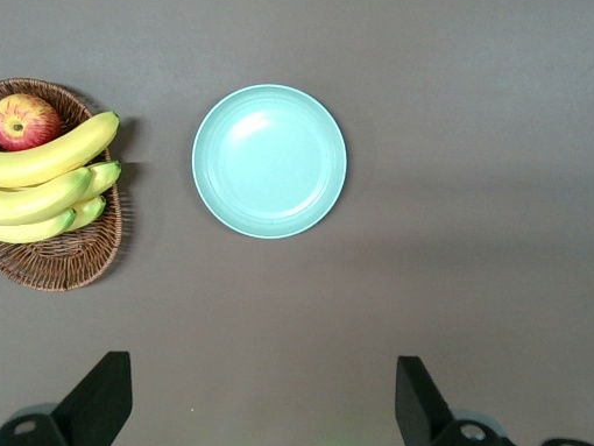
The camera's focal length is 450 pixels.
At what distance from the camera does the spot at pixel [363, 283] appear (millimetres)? about 640 millimetres
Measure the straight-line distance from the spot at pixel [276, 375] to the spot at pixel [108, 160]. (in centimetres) about 38.4 centimetres
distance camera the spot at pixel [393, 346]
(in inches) about 26.1 inches
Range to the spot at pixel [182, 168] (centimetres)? about 60.3 centimetres
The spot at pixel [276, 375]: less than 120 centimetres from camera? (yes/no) yes
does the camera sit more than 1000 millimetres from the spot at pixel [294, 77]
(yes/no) no
